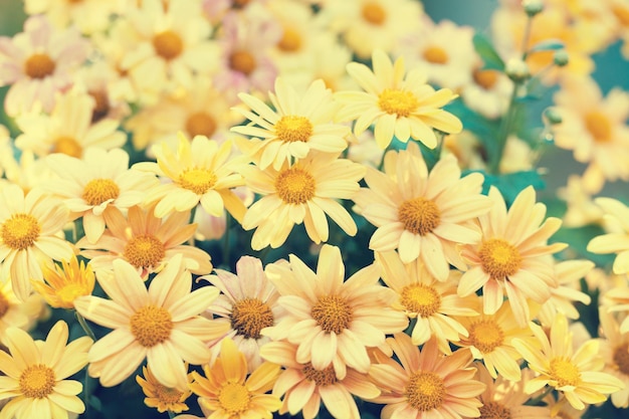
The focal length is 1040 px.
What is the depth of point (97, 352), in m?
0.36
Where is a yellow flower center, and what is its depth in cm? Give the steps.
Location: (333, 313)
Edge pixels: (315, 303), (350, 323)
Size in the image = √((350 − 315)² + (323 − 303)²) = 40 px
Real size ≈ 1.5 cm
Depth = focal length × real size ÷ size in the image = 1040 × 1.5 ÷ 40 = 39.0 cm
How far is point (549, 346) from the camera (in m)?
0.41
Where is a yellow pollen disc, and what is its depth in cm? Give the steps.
Location: (419, 215)
Edge pixels: (398, 210), (440, 220)
Size in the image = √((440 − 398)² + (220 − 210)²) = 43 px
Real size ≈ 1.7 cm
Depth = focal length × real size ÷ size in the image = 1040 × 1.7 ÷ 43 = 41.1 cm
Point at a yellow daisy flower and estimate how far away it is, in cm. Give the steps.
Location: (149, 324)
Edge pixels: (82, 316), (221, 324)
Size in the image = √((221 − 82)² + (324 − 316)²) = 139 px
Real size ≈ 4.9 cm
Depth = focal length × real size ÷ size in the image = 1040 × 4.9 ÷ 139 = 36.7 cm
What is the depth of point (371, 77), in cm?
43.9
